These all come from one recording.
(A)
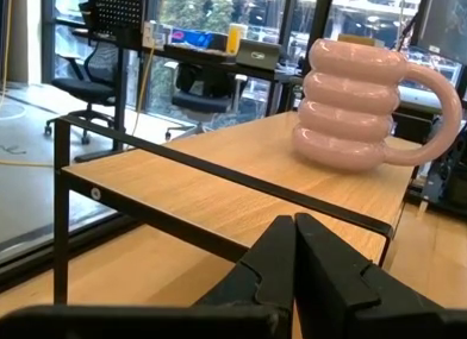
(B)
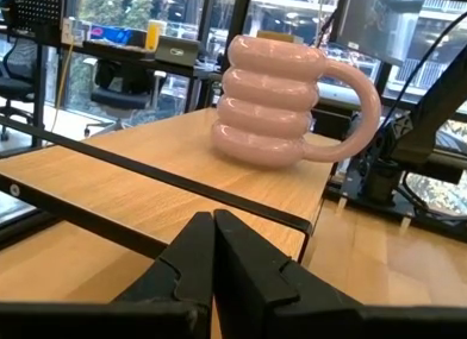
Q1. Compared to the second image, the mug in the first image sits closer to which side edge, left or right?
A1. right

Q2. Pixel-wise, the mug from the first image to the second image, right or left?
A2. left

